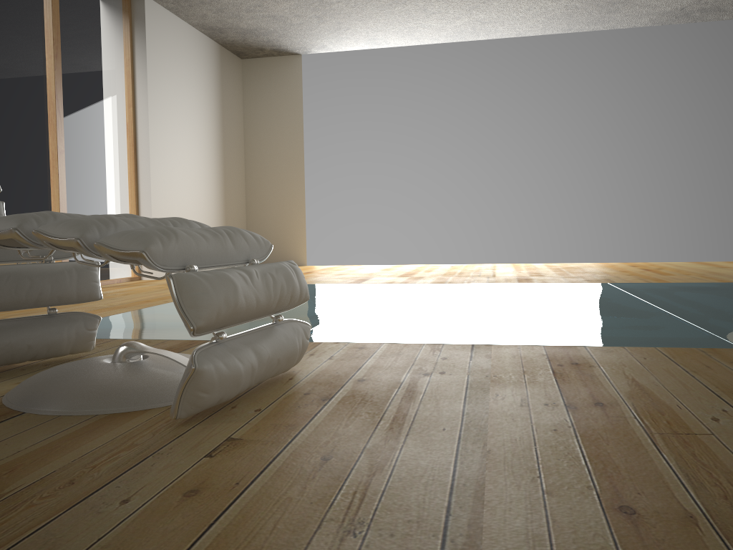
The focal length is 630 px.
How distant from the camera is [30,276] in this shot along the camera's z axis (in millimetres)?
1792

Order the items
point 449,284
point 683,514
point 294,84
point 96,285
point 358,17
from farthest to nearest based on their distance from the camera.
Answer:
point 294,84
point 358,17
point 449,284
point 96,285
point 683,514

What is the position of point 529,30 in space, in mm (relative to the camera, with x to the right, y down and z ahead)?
(1701, -2355, 6629)

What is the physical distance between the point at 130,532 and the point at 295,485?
24 centimetres

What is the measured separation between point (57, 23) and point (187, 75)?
5.55 feet

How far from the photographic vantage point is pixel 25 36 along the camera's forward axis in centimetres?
426

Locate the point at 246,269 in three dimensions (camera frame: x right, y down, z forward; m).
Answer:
(-0.27, 0.03, 1.45)

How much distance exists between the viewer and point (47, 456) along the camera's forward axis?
3.57 feet

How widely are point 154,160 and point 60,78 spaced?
1135 millimetres

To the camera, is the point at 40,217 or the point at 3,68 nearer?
the point at 40,217

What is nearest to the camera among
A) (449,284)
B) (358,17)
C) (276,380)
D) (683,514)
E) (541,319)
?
(683,514)

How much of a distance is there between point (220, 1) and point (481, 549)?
571 cm

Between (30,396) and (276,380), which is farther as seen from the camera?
(276,380)

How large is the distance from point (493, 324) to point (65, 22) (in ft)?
13.1

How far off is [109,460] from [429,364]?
94 cm

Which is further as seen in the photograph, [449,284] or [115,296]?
[449,284]

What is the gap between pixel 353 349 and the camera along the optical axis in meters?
2.04

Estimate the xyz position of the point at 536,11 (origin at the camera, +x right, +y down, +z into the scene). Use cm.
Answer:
(162, -233, 605)

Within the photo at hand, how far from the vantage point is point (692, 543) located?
74 cm

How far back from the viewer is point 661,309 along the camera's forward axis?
2.87m

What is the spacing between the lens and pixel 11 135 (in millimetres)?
4124

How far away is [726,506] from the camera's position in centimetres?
84

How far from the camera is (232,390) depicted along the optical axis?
4.37 ft
